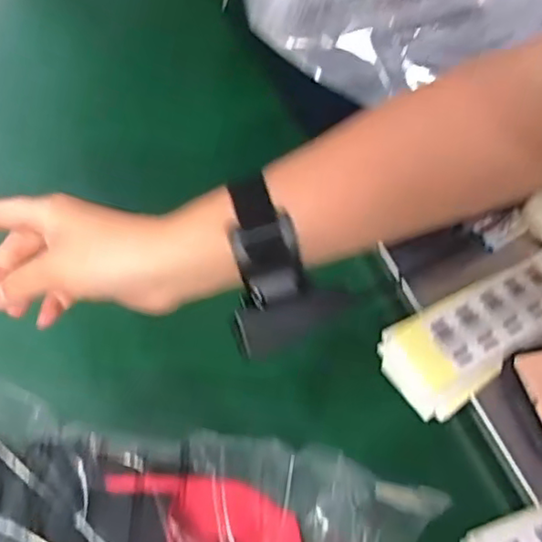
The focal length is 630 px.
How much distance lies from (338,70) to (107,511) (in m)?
0.376

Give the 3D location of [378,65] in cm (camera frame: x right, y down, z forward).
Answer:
(8.4, -16.5, 50.4)

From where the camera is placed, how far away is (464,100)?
1.090 feet

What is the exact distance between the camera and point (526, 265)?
54.1 cm

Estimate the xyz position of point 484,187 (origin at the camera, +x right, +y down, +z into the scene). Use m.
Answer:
(0.115, -0.046, 0.350)

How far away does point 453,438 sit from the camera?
493 millimetres

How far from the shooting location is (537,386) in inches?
19.27

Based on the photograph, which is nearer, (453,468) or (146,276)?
(146,276)

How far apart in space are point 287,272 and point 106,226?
0.109 m

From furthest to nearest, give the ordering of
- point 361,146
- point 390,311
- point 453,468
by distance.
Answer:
1. point 390,311
2. point 453,468
3. point 361,146

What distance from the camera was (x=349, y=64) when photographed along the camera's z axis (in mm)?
515

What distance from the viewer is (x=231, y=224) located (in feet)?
1.141

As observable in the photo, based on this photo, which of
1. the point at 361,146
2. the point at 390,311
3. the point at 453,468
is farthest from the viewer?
the point at 390,311

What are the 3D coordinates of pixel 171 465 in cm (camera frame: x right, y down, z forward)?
(-6.7, 12.7, 41.0)

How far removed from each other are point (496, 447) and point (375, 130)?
27.7 centimetres

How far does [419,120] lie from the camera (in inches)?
13.27

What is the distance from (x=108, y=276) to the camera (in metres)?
0.348

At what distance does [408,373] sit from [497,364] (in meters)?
0.068

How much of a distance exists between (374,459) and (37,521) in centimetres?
24.9

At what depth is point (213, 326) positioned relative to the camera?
20.10 inches

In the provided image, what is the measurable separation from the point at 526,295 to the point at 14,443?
402mm

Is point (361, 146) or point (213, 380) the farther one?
point (213, 380)

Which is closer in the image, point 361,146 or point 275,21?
point 361,146
